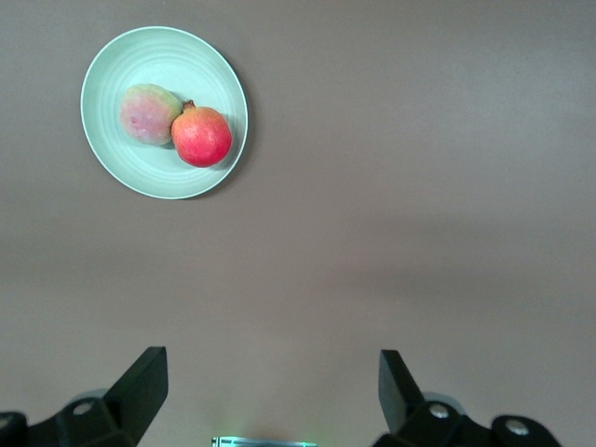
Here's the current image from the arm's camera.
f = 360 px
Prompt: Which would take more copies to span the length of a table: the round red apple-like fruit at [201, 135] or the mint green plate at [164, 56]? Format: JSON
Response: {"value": "the round red apple-like fruit"}

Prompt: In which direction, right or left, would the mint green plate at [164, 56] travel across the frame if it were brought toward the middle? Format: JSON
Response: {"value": "right"}

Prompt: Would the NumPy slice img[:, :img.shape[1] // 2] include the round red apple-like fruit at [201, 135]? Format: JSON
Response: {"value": "yes"}

